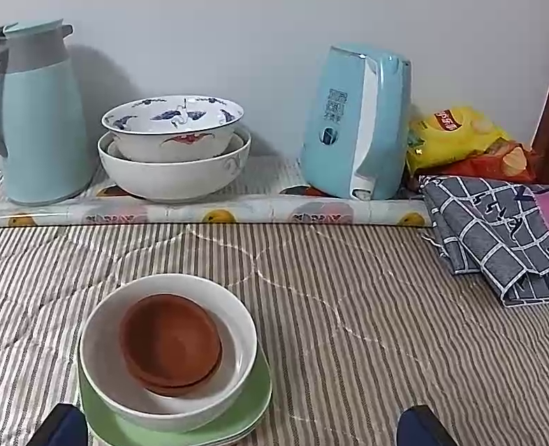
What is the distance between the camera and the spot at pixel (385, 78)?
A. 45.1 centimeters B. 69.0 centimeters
A

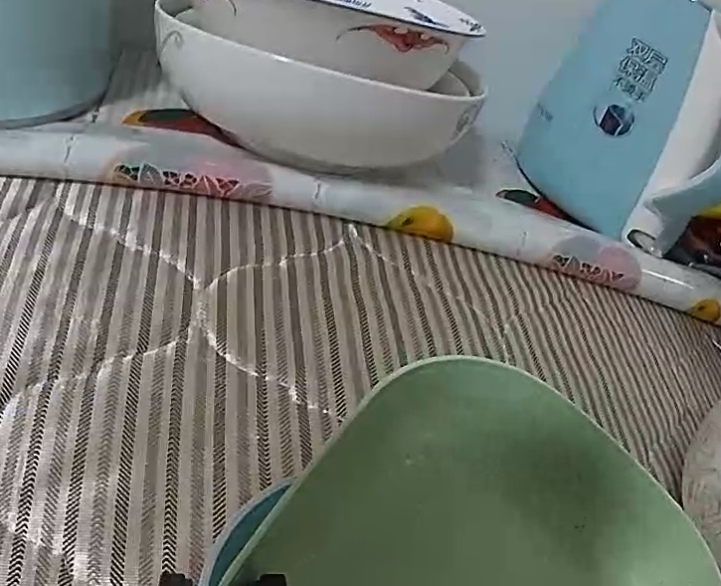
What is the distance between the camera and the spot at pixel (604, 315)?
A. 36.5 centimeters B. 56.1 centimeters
A

